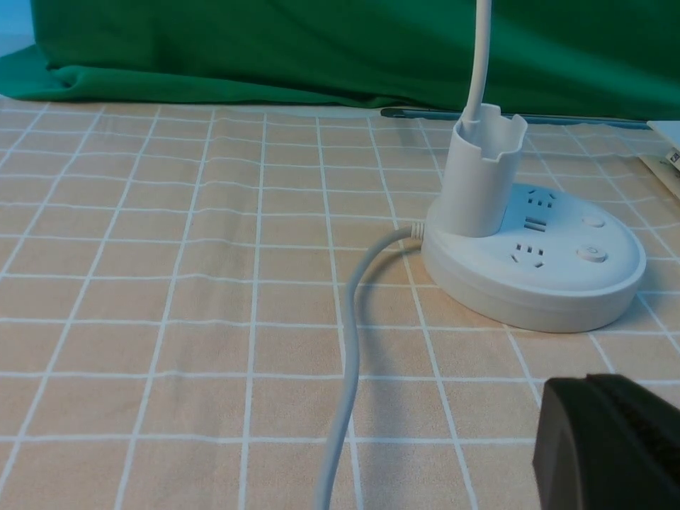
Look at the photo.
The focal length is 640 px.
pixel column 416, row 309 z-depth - 39.1 centimetres
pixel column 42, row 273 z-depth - 39.3 centimetres
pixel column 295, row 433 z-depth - 30.5 centimetres
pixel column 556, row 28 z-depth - 61.0 centimetres
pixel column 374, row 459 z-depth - 29.6 centimetres
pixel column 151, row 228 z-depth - 44.7 centimetres
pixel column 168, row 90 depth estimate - 64.7 centimetres
